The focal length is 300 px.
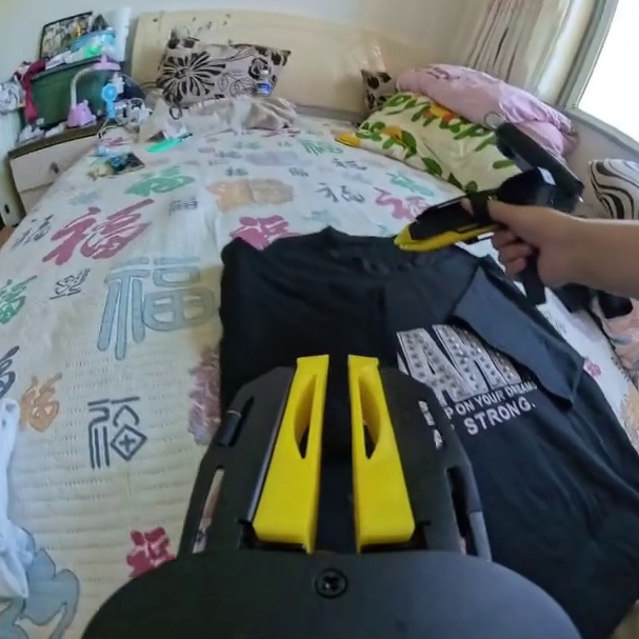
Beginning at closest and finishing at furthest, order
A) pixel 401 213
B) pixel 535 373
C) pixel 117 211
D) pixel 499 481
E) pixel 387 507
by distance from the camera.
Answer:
1. pixel 387 507
2. pixel 499 481
3. pixel 535 373
4. pixel 117 211
5. pixel 401 213

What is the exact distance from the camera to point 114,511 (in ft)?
0.677

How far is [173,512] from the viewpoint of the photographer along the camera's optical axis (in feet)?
0.726

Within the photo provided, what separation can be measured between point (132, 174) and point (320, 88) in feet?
5.190

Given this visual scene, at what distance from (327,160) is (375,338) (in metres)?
0.866

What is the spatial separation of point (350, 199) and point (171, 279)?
520 millimetres

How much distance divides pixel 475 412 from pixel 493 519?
14.4 cm

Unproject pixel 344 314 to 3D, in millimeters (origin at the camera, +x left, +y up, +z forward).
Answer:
(-37, 8, 432)

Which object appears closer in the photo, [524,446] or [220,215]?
[524,446]

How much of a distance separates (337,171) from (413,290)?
636mm

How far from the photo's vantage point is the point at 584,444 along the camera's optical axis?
1.046 feet

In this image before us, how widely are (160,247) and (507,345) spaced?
62.0 cm

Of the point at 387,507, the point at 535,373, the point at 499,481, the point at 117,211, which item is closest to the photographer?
the point at 387,507

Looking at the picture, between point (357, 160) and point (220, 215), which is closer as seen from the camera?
point (220, 215)

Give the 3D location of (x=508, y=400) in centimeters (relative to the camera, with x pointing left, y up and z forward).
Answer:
(-27.5, -11.2, 36.3)

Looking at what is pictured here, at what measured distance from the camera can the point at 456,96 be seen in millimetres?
1178

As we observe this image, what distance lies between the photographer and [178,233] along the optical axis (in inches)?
20.37

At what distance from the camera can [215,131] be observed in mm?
1168

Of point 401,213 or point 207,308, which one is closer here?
point 207,308

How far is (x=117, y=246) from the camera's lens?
1.587ft

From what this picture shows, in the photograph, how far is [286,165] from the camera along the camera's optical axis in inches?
35.69

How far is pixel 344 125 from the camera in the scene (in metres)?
1.628

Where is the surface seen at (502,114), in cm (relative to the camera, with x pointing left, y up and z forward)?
(-79.1, 95.0, 99.5)
